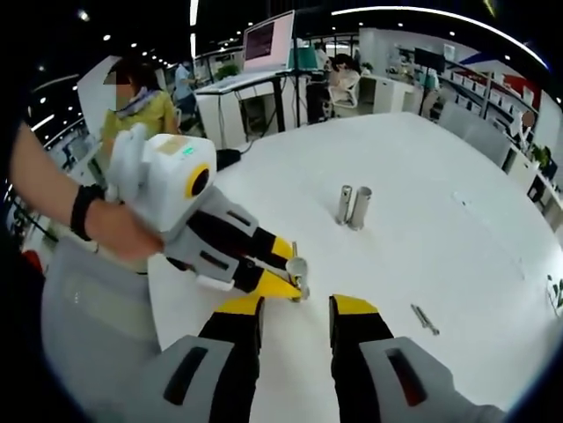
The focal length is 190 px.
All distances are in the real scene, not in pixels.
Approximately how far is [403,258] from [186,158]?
0.880 feet

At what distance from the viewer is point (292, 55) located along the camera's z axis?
4.131 feet

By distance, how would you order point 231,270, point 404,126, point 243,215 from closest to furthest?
point 231,270 < point 243,215 < point 404,126

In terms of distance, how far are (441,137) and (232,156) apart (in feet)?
2.616

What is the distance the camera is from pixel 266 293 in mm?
155

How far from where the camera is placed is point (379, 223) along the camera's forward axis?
0.869 feet

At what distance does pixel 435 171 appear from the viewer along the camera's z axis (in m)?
0.360

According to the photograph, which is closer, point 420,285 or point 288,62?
point 420,285

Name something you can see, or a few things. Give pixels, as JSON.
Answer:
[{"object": "monitor", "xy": [268, 40]}]

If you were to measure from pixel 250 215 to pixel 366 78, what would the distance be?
378.8 centimetres

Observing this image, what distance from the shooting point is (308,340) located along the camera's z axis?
0.538 ft

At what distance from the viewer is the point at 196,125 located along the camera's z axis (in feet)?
8.406

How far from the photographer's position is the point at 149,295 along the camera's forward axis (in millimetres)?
202

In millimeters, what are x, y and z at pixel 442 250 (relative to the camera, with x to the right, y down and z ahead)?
(237, 56, 216)

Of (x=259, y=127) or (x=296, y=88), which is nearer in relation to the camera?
(x=296, y=88)

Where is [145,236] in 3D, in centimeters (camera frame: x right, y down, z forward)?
(-12.3, 1.8, 12.1)

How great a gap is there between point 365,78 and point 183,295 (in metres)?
3.897

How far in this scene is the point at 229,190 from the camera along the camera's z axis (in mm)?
341
